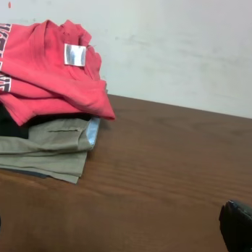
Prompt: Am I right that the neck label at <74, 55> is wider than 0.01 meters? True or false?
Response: True

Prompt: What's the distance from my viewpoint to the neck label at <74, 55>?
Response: 0.37 meters

